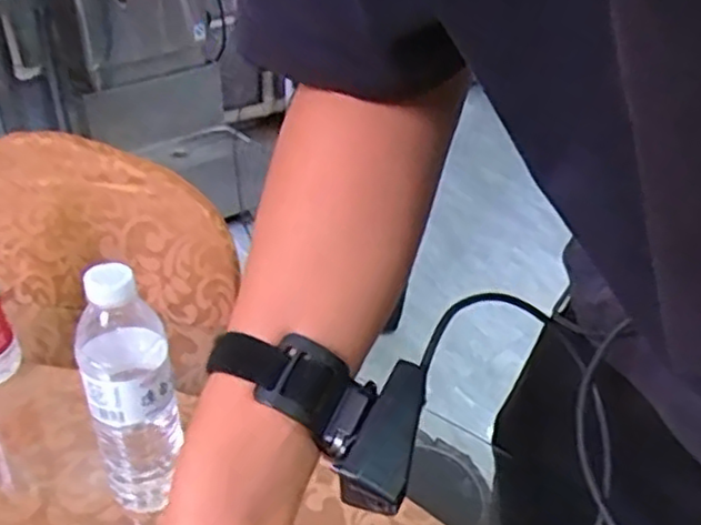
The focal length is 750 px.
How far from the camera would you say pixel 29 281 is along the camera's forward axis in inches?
30.92

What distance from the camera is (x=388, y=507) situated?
33.7 centimetres

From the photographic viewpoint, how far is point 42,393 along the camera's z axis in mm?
704

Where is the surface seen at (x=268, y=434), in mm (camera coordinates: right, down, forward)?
(-37, 77, 330)

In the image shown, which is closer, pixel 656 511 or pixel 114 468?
pixel 656 511

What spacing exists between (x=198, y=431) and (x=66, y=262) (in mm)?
502

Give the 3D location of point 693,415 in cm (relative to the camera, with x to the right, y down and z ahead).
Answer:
(20.6, 9.2, 44.4)

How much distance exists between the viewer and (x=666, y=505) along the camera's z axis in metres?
0.507

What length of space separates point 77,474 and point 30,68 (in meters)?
1.589

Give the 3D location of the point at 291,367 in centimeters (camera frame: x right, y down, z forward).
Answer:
(-2.7, 4.8, 33.5)

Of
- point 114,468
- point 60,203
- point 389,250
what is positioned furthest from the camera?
point 60,203

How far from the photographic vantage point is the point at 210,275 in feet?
2.613

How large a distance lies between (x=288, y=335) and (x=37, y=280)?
0.533 meters

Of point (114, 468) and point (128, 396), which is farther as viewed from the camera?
point (114, 468)

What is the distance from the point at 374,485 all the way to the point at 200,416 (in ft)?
0.279

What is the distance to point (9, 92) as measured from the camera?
184.2cm

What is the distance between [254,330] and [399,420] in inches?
3.17

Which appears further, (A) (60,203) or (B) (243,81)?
(B) (243,81)

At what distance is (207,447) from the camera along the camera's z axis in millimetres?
326

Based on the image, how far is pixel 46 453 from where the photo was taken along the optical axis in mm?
647

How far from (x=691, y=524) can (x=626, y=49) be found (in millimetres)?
374

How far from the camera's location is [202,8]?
84.62 inches

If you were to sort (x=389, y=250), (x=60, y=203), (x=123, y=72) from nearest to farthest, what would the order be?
(x=389, y=250) → (x=60, y=203) → (x=123, y=72)
